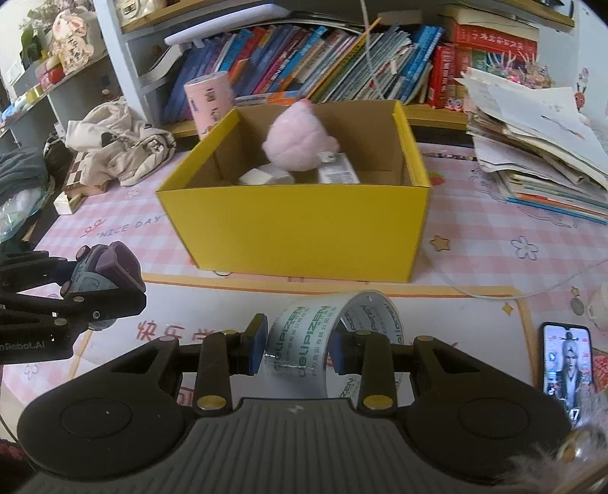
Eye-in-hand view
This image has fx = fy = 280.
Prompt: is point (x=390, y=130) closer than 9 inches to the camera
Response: Nope.

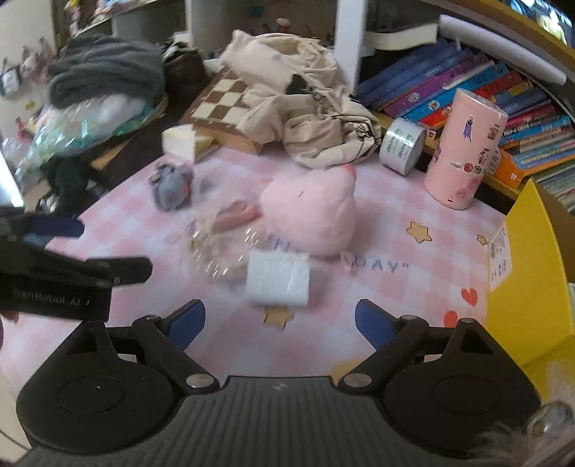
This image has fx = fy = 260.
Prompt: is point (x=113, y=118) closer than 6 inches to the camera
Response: Nope.

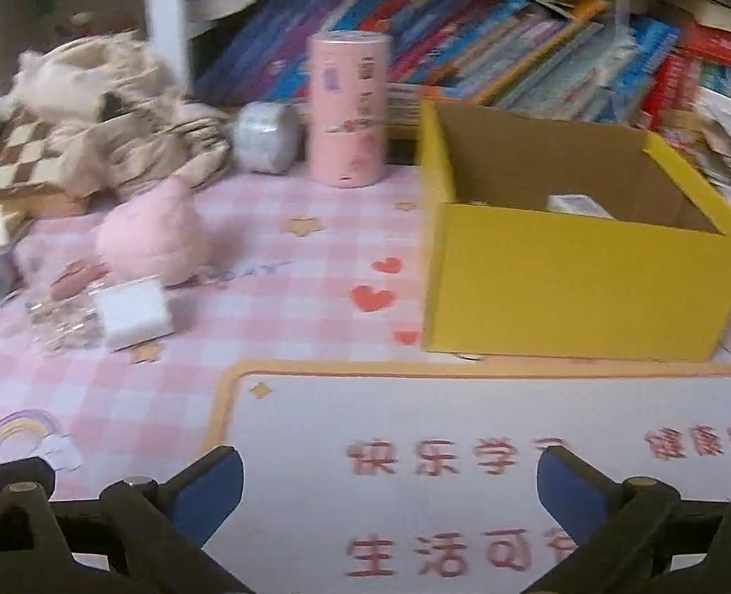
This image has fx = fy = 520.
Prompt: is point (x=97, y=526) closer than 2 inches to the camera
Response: Nope.

